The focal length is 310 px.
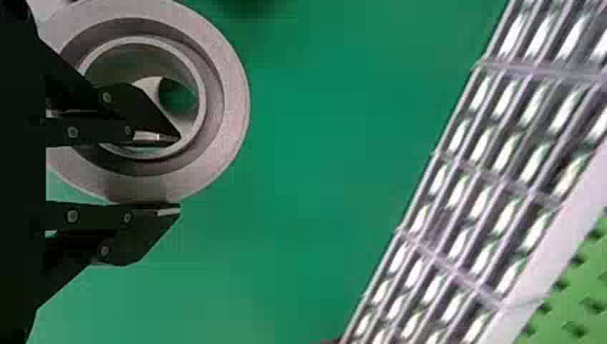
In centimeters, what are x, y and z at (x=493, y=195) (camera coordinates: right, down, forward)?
(29.1, 3.2, 47.5)

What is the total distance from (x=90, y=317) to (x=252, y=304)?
0.740ft

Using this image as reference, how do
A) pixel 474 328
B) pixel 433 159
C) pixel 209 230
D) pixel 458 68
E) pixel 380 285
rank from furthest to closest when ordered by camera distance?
pixel 380 285, pixel 433 159, pixel 458 68, pixel 474 328, pixel 209 230

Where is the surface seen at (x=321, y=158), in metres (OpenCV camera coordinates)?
(0.024, -0.024, 0.458)

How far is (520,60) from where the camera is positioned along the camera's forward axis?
0.473 meters

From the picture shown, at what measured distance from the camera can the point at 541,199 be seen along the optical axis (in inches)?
16.66

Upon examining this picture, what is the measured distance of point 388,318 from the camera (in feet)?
1.953

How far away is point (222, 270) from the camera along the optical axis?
1.488 ft

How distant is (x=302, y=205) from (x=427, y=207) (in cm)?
24.5

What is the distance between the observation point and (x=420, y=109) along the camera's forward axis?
20.24 inches

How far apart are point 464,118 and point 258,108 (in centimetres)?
36.5

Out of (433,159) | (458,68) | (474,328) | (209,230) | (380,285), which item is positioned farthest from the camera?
(380,285)

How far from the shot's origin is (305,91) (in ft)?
1.323

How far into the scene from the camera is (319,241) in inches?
20.69

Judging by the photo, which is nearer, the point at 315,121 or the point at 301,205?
the point at 315,121

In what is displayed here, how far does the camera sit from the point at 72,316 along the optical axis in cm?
37.8

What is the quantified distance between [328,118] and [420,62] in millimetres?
176

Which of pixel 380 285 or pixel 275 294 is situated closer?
pixel 275 294

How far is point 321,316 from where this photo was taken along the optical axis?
0.614m

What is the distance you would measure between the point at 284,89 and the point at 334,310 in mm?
459

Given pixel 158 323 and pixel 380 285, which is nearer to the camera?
pixel 158 323

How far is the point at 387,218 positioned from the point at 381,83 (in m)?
0.257

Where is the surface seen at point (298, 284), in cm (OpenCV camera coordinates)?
(-1.2, 19.3, 54.4)
